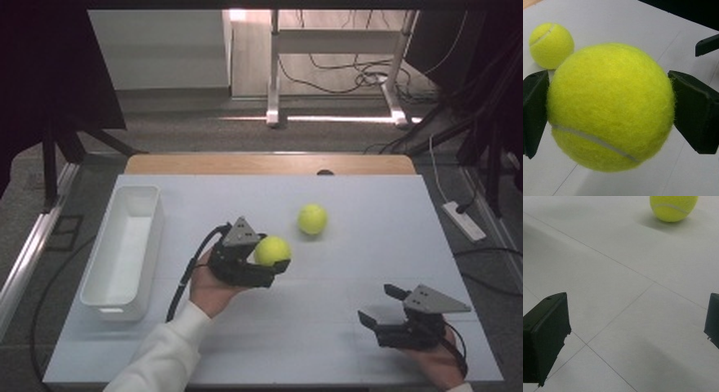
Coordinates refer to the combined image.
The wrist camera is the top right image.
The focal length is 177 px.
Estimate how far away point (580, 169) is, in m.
0.192
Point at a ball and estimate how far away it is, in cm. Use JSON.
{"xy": [610, 107], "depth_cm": 8.0}
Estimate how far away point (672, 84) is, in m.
0.101
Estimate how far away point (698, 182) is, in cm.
19.6
